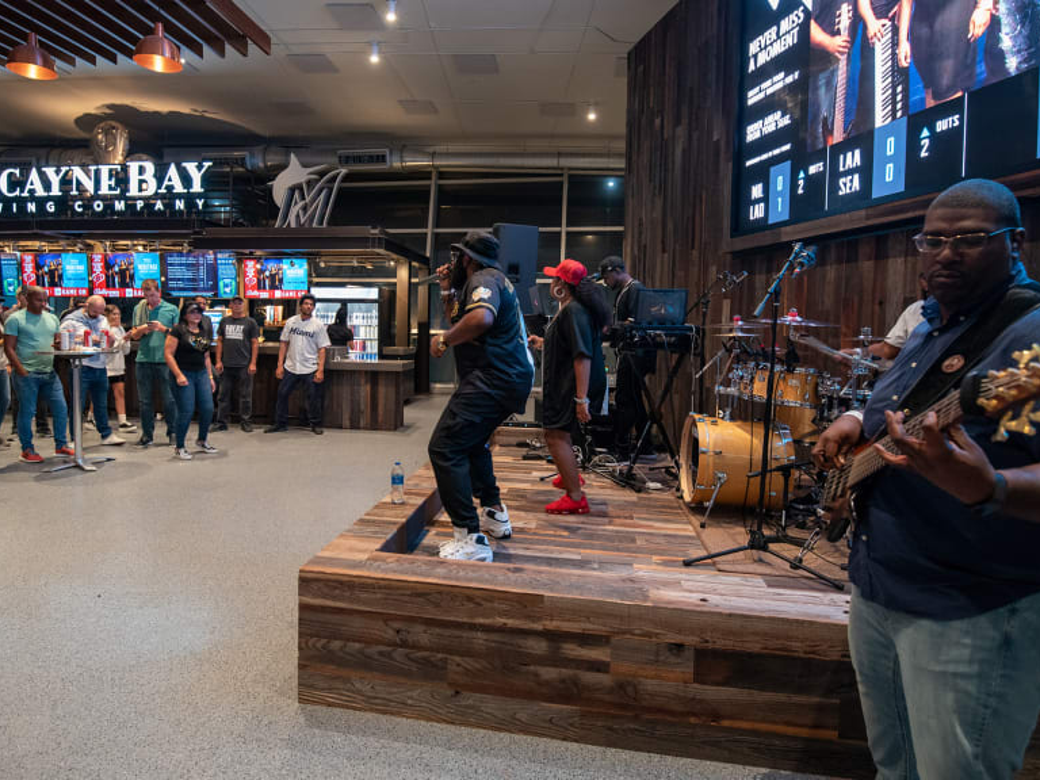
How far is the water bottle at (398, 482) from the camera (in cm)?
348.4
